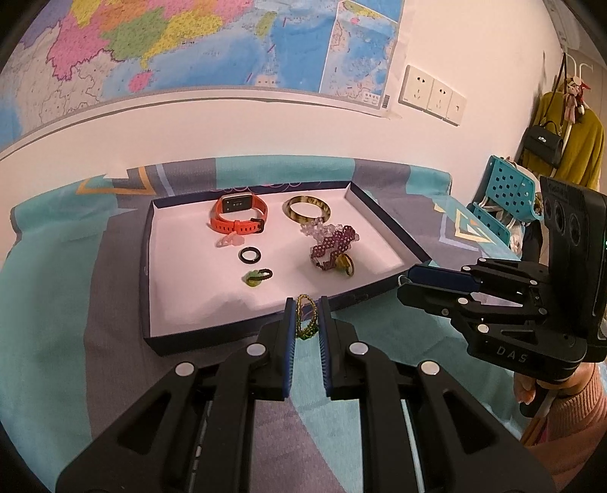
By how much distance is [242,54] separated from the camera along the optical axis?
0.776 feet

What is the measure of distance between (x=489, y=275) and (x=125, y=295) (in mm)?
318

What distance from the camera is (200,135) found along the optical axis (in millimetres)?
295

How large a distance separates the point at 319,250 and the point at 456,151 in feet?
1.917

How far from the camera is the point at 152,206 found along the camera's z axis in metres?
0.237

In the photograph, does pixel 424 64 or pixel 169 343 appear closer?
pixel 169 343

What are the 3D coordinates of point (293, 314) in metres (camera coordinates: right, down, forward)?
(-0.006, 0.032, 0.105)

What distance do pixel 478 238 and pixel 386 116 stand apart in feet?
1.012

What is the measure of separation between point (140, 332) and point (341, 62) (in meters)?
0.446

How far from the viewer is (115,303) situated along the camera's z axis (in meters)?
0.161

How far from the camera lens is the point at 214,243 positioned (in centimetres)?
24.5

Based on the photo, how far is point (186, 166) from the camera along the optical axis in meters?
0.301

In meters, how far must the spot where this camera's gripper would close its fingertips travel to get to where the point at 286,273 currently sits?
0.106

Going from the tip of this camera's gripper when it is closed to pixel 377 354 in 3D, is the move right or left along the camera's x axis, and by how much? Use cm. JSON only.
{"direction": "right", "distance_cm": 2.6}

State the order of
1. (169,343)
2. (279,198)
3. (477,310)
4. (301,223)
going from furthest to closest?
(279,198)
(301,223)
(169,343)
(477,310)

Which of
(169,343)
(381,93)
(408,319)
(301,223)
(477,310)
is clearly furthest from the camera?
(381,93)

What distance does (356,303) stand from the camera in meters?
0.221

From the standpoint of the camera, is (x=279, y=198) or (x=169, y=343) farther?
(x=279, y=198)

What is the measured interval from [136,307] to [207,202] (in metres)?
0.159

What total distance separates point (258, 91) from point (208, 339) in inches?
12.82

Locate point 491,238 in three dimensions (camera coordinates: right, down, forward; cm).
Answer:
(41.2, -1.4, 39.5)

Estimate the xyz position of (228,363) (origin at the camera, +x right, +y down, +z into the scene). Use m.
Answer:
(-0.026, 0.041, 0.070)

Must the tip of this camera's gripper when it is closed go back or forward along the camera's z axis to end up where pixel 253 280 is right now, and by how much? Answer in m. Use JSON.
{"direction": "forward", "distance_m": 0.082}

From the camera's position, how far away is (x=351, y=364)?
7.4 cm

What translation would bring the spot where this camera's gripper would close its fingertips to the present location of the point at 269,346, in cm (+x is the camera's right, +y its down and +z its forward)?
(-1.4, 0.5, -4.7)

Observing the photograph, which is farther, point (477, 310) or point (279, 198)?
point (279, 198)

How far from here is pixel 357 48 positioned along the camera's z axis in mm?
281
